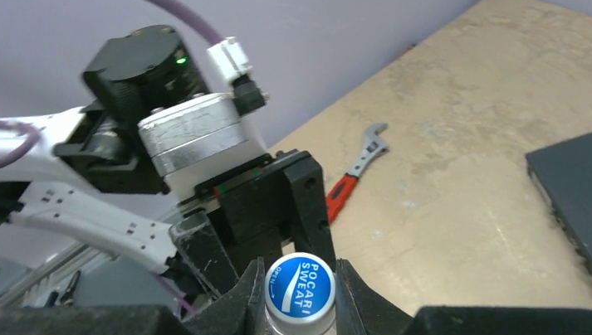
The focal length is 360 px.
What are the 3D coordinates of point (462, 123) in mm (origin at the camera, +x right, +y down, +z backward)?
(284, -74, -604)

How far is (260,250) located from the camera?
0.246 metres

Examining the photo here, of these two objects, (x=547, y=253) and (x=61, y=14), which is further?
(x=61, y=14)

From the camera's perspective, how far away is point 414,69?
2.441 ft

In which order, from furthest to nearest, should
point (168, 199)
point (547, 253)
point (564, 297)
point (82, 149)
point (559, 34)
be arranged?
point (168, 199), point (559, 34), point (547, 253), point (564, 297), point (82, 149)

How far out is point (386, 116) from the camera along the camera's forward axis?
0.701 metres

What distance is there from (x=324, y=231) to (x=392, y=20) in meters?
0.669

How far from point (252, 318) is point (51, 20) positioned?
0.677m

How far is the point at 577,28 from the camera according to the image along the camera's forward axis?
0.610 m

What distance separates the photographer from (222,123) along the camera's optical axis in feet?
0.532

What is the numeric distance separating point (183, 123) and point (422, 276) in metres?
0.430

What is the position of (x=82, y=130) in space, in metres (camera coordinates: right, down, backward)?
(-0.186, -0.032, -0.319)

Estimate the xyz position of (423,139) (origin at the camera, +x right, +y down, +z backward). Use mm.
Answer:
(222, -48, -624)

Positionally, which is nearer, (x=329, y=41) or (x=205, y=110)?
(x=205, y=110)

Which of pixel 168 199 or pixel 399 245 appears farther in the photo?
pixel 168 199

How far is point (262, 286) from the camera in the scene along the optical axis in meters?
0.106

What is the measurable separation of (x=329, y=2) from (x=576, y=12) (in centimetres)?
44.7

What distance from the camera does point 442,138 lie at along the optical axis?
605 mm

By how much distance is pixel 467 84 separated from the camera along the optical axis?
2.137 feet

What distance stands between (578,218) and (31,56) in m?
0.815

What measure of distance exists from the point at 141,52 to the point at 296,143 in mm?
561

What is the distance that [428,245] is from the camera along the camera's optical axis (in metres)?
0.507

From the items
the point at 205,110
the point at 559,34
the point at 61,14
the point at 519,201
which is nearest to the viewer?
the point at 205,110
